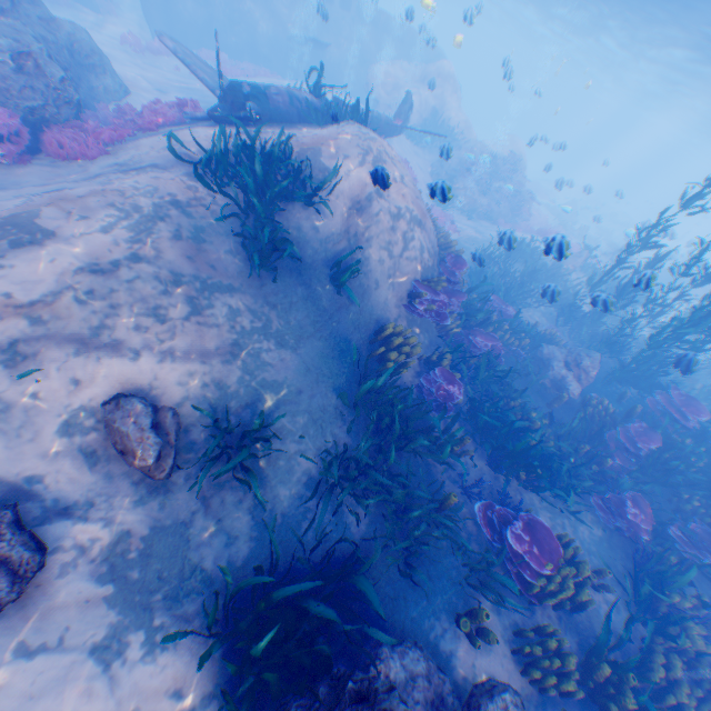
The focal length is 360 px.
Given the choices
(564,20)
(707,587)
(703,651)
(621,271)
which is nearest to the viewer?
(703,651)

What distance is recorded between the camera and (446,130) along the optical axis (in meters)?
25.1

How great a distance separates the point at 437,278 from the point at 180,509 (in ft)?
24.9

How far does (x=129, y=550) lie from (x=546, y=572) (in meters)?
6.56

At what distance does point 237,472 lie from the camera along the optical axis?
5.61m

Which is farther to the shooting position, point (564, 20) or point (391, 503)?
point (564, 20)

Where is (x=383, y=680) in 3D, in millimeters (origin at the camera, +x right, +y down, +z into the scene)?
(284, 3260, 3566)

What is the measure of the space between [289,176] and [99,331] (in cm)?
481

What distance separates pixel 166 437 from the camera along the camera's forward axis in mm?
5199

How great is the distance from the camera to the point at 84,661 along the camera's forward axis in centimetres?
369

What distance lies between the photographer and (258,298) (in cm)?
697

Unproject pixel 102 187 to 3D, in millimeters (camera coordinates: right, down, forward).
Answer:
(-4702, -3131, 6613)

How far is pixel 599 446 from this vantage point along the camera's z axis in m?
9.81

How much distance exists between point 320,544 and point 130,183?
7.31 meters

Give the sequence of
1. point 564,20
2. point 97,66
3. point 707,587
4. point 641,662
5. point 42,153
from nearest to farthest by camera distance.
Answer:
point 641,662
point 707,587
point 42,153
point 97,66
point 564,20

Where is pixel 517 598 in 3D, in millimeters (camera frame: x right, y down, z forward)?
(2849, 4278, 6266)

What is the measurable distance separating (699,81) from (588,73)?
28.5 metres

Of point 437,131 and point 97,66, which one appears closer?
point 97,66

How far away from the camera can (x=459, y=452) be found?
26.5ft

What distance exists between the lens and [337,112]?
11.1 meters

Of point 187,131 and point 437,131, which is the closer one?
point 187,131

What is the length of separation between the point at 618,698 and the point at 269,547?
573 cm

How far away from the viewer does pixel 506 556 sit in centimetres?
644
